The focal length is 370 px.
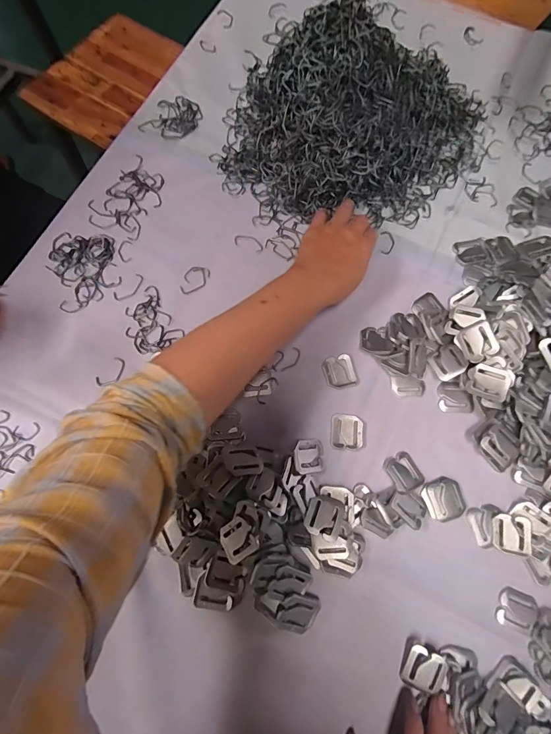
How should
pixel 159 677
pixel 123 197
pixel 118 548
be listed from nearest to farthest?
1. pixel 118 548
2. pixel 159 677
3. pixel 123 197

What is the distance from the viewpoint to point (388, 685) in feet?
1.17

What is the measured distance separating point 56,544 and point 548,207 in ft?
2.09

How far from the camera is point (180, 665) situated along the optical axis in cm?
35.9

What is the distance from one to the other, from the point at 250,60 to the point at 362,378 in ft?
1.66

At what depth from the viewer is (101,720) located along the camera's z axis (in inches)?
13.37

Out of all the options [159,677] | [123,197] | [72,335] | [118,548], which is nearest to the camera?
[118,548]

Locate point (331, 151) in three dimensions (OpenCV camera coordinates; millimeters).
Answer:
(68, -259, 448)

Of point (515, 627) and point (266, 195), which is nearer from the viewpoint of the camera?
point (515, 627)

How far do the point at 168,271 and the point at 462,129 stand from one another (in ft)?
1.49

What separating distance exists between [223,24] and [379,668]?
86.0cm

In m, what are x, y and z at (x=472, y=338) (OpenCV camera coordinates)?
(0.217, -0.031, 0.411)

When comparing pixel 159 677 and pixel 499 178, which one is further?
pixel 499 178

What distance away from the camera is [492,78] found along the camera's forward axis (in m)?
0.56

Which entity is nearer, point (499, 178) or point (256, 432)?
point (256, 432)

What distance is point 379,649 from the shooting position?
366 millimetres

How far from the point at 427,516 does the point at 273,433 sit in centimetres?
18.5

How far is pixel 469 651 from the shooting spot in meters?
0.37

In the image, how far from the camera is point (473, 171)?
513 millimetres

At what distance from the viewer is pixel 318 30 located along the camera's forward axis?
1.388 feet

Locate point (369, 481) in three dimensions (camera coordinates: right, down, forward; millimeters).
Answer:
(101, 123, 401)

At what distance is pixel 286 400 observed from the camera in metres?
0.43

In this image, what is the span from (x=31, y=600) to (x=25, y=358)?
34.2cm
